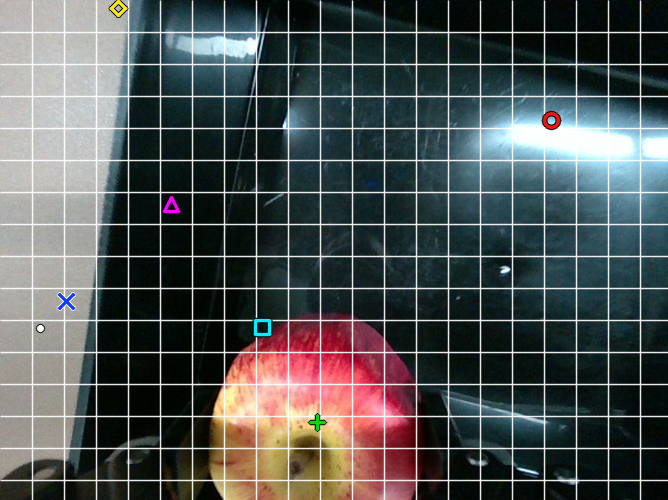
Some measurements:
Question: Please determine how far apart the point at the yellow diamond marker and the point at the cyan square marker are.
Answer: 7.2 inches

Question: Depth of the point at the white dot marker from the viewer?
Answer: 10.6 inches

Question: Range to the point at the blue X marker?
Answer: 10.5 inches

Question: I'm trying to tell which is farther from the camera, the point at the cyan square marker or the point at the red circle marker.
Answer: the point at the cyan square marker

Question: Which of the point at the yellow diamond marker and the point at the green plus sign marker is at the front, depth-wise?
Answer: the point at the green plus sign marker

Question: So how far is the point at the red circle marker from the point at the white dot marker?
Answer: 12.1 inches

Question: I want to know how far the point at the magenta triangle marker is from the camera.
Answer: 7.2 inches

